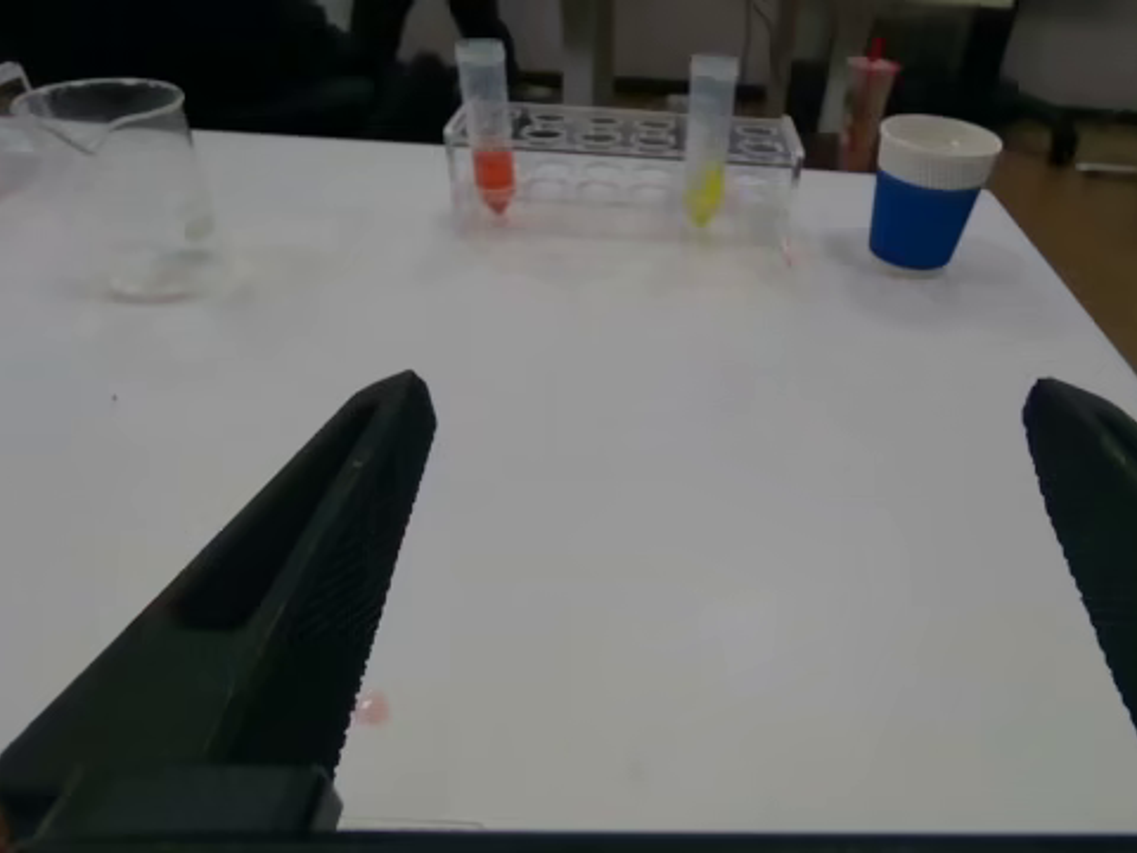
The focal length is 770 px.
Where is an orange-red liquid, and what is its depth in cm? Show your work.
Position in the image: (491, 162)
Opposite edges: (493, 150), (493, 209)
Apparent size = 209 - 150 = 59 px
Actual size ~ 4.0 cm
Distance = focal length * actual size / apparent size = 770 * 4.0 / 59 = 52.2 cm
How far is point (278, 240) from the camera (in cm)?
52.3
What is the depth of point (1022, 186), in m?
2.640
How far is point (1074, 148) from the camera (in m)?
2.801
